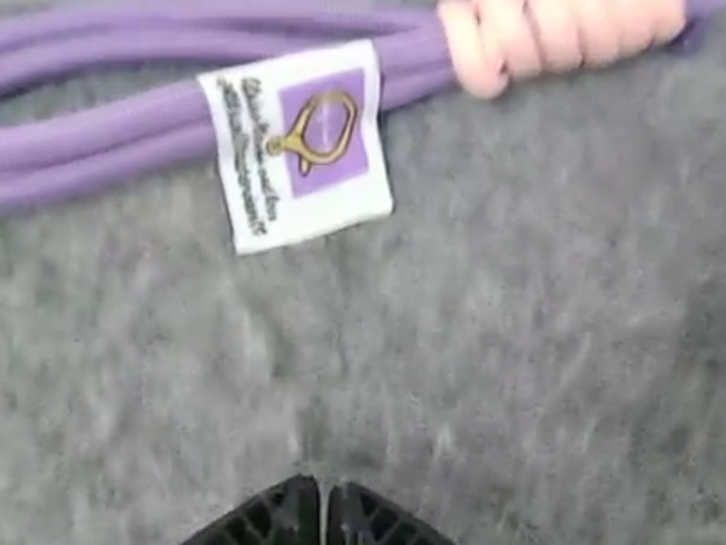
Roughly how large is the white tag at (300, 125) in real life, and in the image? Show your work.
Actual size ~ 3.0 cm
Opposite edges: (286, 57), (324, 235)
Size in pixels = sqrt((324 - 286)**2 + (235 - 57)**2) = 182 px
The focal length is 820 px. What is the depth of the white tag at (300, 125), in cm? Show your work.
Depth = focal length * actual size / size in pixels = 820 * 3.0 / 182 = 13.5 cm
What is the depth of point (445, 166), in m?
0.147
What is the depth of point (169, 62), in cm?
14.4
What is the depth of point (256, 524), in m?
0.120
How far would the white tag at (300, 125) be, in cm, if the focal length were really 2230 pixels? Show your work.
Depth = focal length * actual size / size in pixels = 2230 * 3.0 / 182 = 36.8 cm
